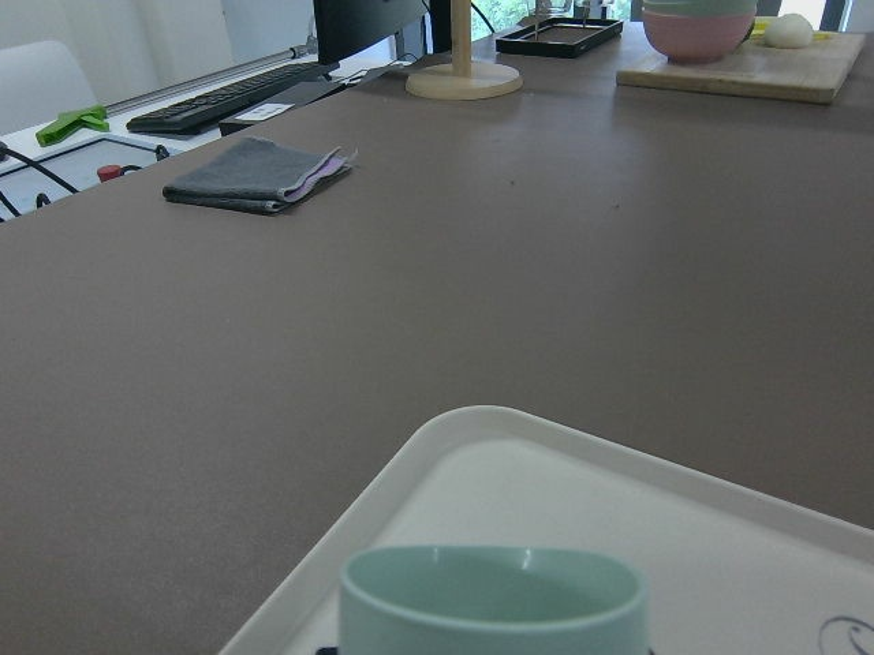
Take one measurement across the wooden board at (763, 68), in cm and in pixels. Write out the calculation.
Actual size ≈ 25.4 cm
Endpoints: (624, 68), (850, 68)
Size in pixels = 850 − 624 = 226 px
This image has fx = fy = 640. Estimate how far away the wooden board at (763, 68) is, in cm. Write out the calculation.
Depth = focal length × actual size ÷ size in pixels = 640 × 25.4 ÷ 226 = 71.9 cm
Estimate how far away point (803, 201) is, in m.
0.473
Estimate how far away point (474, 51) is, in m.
0.995
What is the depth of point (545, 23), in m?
1.065
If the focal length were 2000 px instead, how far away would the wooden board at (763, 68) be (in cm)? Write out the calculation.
Depth = focal length × actual size ÷ size in pixels = 2000 × 25.4 ÷ 226 = 224.8 cm
